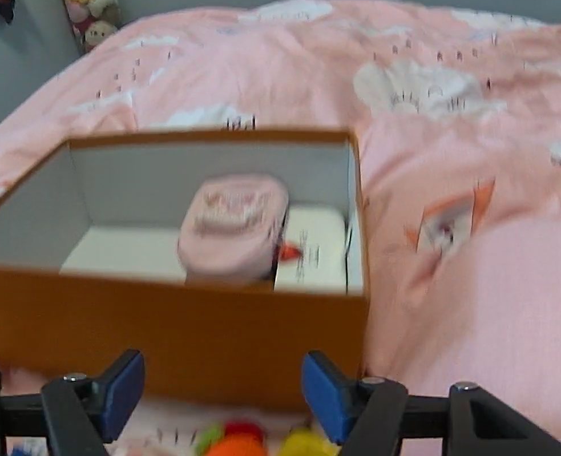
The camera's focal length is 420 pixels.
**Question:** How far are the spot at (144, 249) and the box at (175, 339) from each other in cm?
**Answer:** 21.0 centimetres

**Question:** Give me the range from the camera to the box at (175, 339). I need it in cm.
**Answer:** 23.8 centimetres

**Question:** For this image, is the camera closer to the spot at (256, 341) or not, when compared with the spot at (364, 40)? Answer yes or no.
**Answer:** yes

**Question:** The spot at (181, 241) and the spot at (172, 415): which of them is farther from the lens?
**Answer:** the spot at (181, 241)

